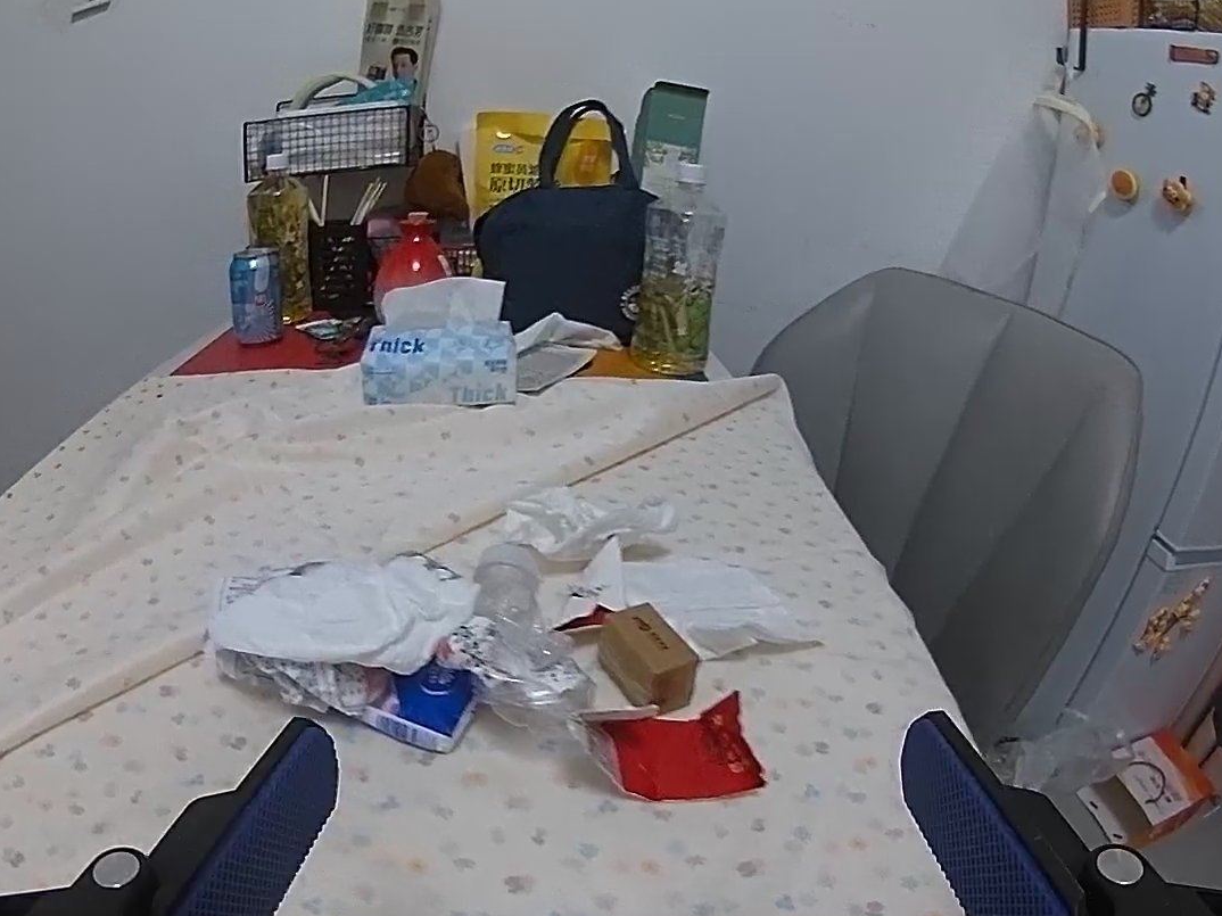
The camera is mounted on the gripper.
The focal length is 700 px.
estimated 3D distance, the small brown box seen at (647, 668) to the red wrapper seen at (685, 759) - 1.7 inches.
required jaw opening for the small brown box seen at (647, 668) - 1.5 inches.
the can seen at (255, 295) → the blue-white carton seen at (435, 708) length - 25.8 inches.
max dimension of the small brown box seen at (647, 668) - 2.3 inches.
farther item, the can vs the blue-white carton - The can.
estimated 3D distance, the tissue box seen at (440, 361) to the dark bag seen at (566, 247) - 10.5 inches.
